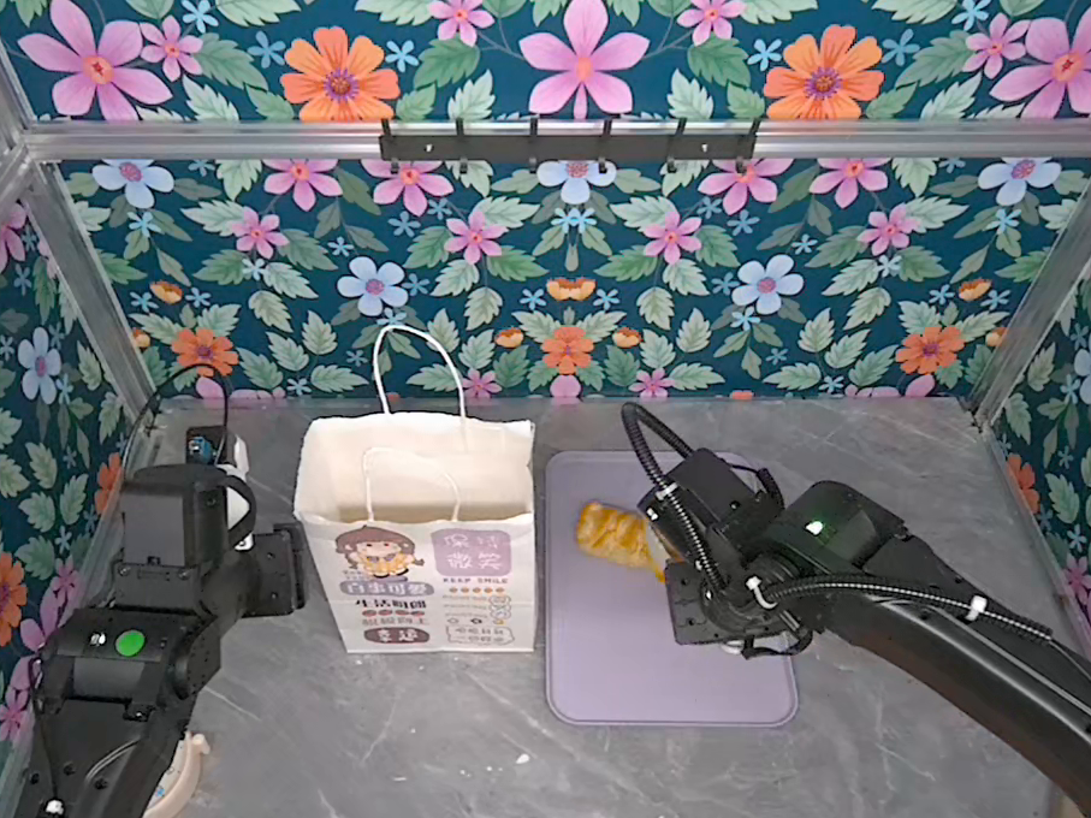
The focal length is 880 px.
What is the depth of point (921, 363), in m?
1.222
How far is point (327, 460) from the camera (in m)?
0.881
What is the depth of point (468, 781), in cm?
90.3
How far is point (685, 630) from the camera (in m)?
0.697
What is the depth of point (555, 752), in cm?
92.3
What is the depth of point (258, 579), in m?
0.668
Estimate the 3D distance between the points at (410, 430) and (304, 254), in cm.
36.1
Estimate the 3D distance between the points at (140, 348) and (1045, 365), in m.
1.204
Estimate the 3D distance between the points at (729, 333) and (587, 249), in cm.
23.7
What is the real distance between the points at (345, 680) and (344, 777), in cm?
11.1
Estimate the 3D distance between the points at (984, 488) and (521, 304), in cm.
64.6
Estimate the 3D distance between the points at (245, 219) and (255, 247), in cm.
3.9
